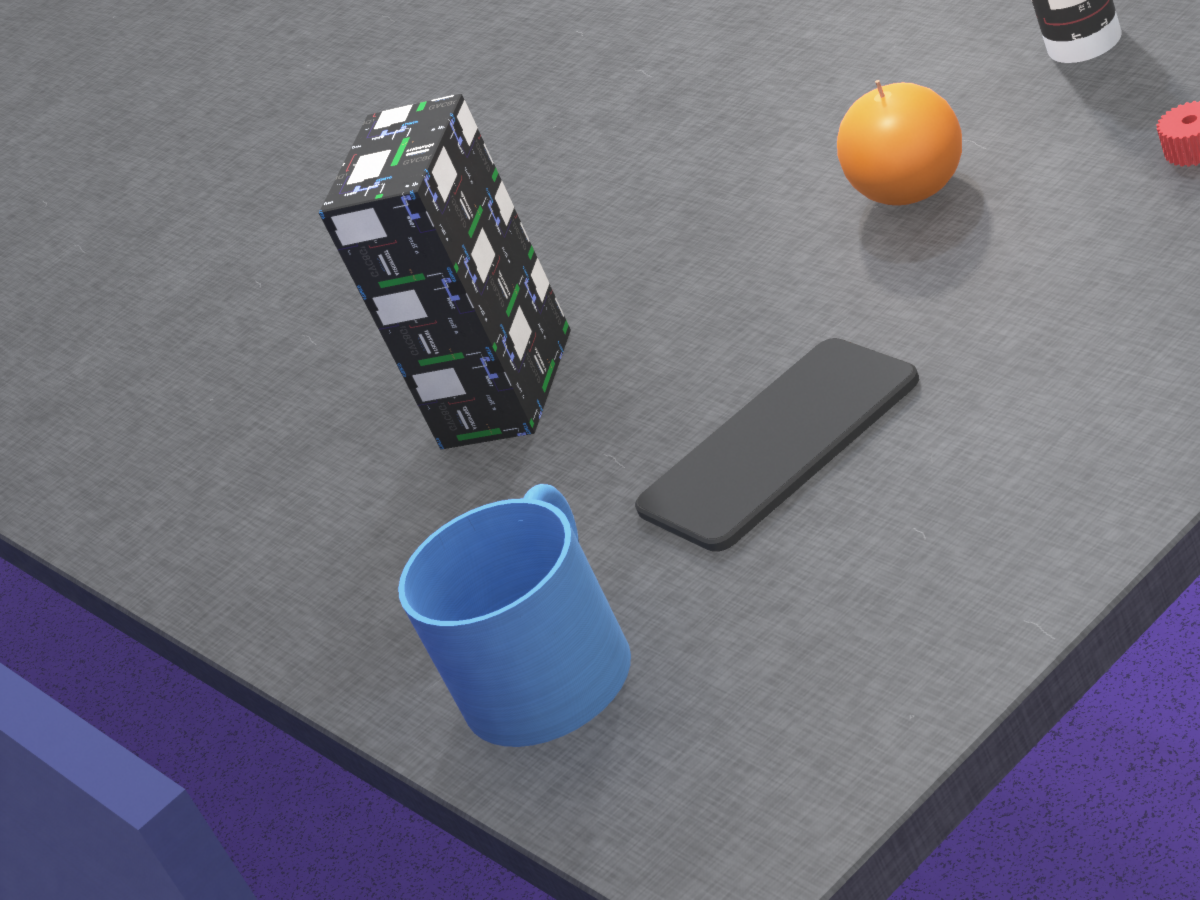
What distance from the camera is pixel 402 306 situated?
4.499ft

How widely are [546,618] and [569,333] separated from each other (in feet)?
1.120

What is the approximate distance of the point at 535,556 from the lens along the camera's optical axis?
1243mm

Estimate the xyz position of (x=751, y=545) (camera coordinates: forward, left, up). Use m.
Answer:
(1.263, -0.075, -0.047)

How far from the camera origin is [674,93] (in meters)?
1.664

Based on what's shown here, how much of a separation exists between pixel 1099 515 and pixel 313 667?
412mm

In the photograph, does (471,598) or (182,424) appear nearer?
(471,598)

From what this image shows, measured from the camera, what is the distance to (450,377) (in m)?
1.397

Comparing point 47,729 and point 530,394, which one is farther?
point 530,394

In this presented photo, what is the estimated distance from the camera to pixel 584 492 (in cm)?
135.0

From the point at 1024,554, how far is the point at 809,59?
0.544m

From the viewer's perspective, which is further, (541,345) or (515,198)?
(515,198)

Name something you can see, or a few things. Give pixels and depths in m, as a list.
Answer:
- box [447,272]: 1.350 m

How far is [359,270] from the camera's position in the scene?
4.466 feet

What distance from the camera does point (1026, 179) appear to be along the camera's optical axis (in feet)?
4.692

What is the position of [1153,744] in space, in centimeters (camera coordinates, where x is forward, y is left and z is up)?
(196.2, -42.7, -22.7)

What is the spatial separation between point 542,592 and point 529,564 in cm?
8.5

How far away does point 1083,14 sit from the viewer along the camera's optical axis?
1.489 meters
